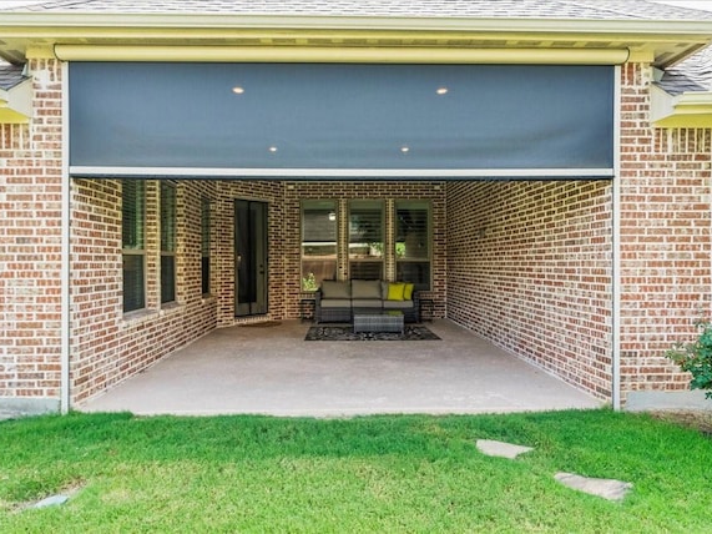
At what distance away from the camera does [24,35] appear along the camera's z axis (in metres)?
3.51

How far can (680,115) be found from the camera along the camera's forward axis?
3781 millimetres

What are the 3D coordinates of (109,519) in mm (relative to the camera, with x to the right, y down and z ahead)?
(-1326, 1354, 2258)

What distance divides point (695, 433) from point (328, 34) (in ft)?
14.5

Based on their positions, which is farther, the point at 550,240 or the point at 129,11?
the point at 550,240

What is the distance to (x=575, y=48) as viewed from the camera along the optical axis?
3906 mm

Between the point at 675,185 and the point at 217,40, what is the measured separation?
14.3ft

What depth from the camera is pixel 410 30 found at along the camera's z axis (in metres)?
3.66

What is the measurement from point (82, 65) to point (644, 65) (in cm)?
514

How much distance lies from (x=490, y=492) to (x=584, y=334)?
2.53 m

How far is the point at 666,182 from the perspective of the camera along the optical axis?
4.05 metres

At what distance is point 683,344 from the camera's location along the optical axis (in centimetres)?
391

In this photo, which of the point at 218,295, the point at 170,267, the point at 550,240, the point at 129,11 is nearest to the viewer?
the point at 129,11

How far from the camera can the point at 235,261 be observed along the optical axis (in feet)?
29.3

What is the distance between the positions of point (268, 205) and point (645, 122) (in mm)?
7527

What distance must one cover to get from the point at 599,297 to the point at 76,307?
195 inches

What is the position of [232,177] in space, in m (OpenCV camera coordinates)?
(-1.10, -0.80, 3.79)

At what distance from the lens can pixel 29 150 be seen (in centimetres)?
375

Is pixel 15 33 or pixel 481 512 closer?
pixel 481 512

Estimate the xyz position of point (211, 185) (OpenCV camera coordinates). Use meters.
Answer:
(-2.80, -1.58, 8.18)

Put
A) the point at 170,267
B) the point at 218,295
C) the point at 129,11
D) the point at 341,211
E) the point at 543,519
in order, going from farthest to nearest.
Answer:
the point at 341,211
the point at 218,295
the point at 170,267
the point at 129,11
the point at 543,519

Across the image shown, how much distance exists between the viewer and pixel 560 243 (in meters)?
4.94

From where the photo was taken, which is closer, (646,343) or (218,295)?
(646,343)
